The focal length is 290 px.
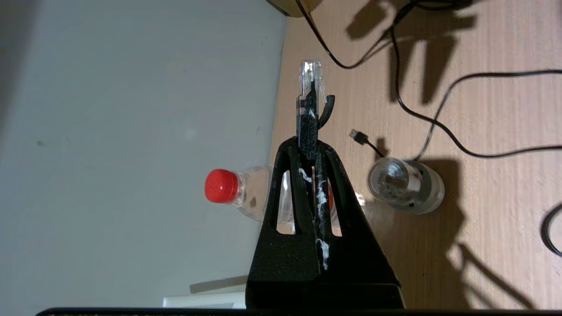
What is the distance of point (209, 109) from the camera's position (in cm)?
50.2

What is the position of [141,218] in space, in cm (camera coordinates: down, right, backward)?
(8.4, -20.6, -41.9)

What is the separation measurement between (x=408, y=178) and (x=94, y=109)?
406mm

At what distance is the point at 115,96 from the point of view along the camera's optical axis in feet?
1.32

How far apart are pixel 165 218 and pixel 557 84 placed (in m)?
0.51

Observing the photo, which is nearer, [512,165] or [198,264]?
[512,165]

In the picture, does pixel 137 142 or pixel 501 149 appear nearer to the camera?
pixel 501 149

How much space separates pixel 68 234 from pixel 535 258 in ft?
1.72

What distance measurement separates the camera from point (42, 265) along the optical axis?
0.34 meters

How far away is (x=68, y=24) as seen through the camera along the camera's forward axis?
0.37 meters

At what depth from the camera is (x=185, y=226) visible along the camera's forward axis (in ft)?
1.52

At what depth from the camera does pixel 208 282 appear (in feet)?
1.60

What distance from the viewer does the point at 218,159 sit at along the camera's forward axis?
510 millimetres

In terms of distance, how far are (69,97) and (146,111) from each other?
0.313ft

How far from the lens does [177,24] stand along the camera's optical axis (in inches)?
18.38

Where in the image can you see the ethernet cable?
(308,73)

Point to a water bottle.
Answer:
(246, 193)

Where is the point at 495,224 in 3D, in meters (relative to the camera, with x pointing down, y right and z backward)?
(0.066, 0.229, -0.300)

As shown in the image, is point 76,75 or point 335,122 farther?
point 335,122
